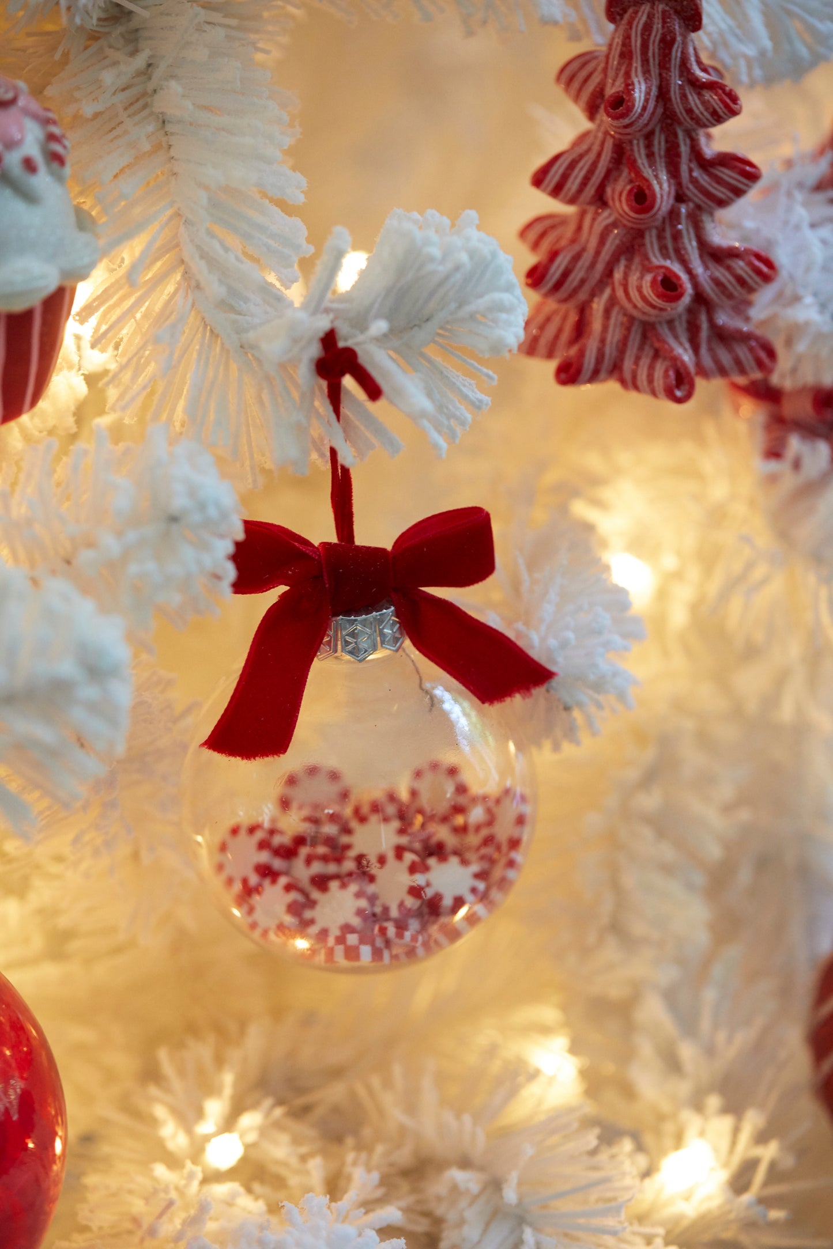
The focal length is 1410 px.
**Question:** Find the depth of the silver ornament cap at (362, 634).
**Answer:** Close to 32.1 cm.

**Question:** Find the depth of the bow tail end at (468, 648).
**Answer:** Close to 32.6 cm.

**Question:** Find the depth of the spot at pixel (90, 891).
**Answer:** Close to 38.2 cm.

